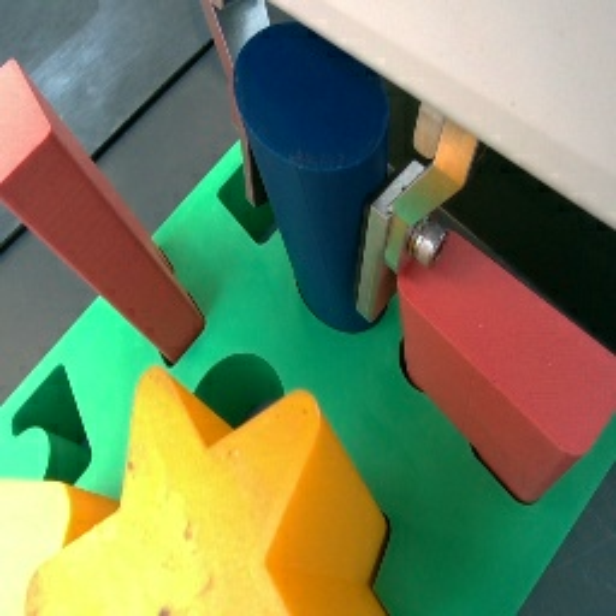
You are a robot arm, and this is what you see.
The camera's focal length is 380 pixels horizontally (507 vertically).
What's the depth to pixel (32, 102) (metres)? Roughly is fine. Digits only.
0.13

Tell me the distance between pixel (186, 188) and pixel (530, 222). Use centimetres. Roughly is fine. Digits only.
26

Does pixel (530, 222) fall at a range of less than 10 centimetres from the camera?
no

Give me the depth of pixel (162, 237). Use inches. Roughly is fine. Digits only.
9

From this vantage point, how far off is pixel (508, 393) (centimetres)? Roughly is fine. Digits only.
10

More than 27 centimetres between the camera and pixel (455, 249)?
no

